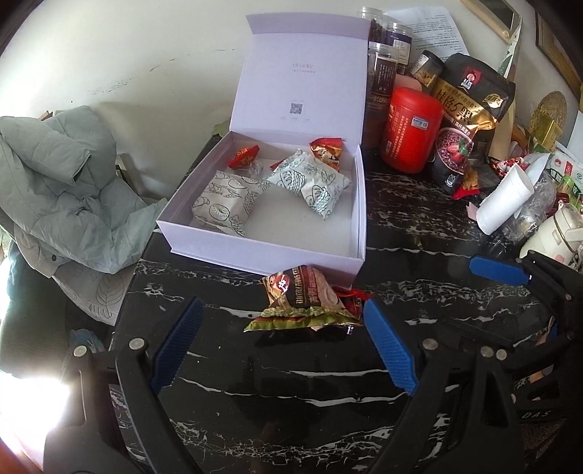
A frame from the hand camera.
[request] Of the surface at (285, 111) and the surface at (267, 408), which has the smaller depth?
[reply] The surface at (267, 408).
[request] how far between the surface at (257, 168) and the surface at (360, 54)
[reply] 0.287 metres.
[request] How far does the surface at (360, 54) lie from the point of view of this shot?
[reply] 0.289 metres.
[request] What's the length of the vector from the surface at (367, 125) to the surface at (267, 408)?
[reply] 0.456 metres.
